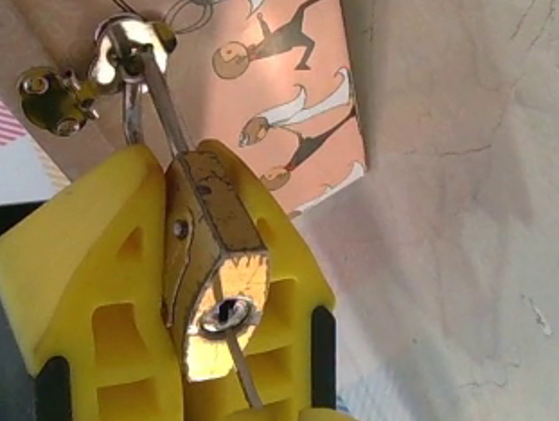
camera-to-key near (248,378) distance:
0.121 metres
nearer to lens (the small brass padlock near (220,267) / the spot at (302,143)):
The small brass padlock near (220,267)
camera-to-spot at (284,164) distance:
0.222 metres
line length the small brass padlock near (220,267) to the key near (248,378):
0.025 metres
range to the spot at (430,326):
0.292 metres
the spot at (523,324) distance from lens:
0.204 metres
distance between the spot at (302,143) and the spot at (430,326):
0.114 metres
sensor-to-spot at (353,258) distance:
0.355 metres
